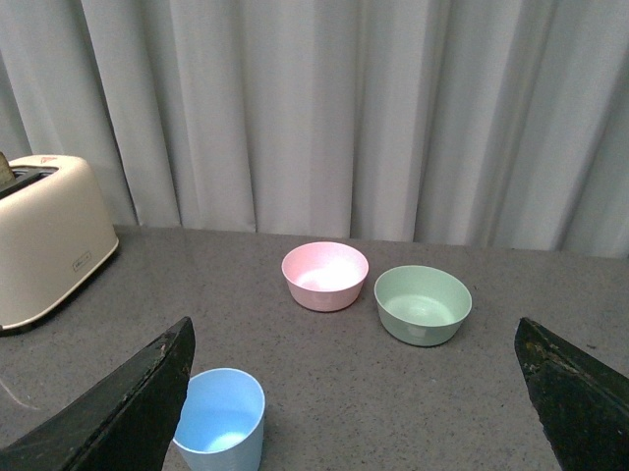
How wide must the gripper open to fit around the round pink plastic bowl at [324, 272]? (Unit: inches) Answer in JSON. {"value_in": 4.4}
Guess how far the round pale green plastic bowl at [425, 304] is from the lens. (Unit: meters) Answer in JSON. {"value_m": 0.528}
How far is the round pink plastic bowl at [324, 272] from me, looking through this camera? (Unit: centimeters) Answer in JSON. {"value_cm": 59.4}
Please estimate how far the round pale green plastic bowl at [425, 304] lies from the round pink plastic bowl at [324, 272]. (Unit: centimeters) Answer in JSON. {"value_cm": 15.4}
